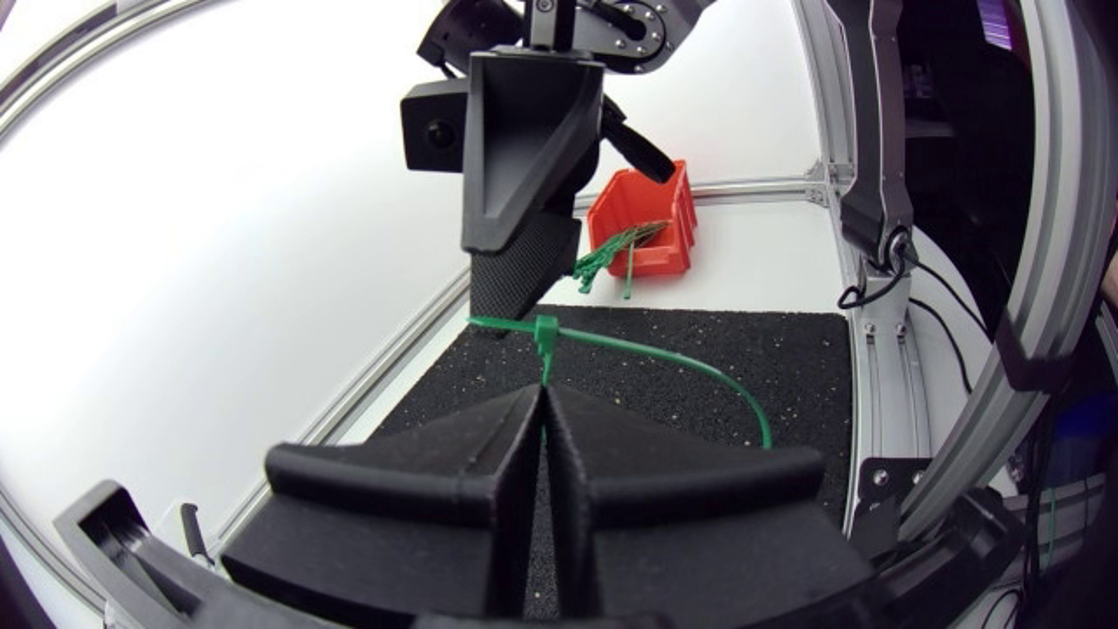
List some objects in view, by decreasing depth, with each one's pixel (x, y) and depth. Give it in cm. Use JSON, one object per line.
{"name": "red plastic bin", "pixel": [629, 198], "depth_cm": 74.8}
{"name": "black foam mat", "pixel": [797, 366], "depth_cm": 36.0}

